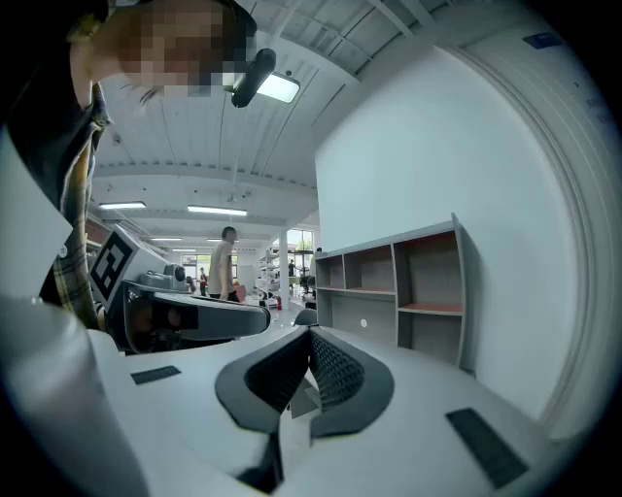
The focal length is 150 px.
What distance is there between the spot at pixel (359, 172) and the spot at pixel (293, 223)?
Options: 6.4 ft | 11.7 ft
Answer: 11.7 ft
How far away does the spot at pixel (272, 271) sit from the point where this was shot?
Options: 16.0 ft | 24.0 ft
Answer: 16.0 ft
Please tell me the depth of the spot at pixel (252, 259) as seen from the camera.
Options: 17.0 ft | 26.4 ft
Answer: 17.0 ft
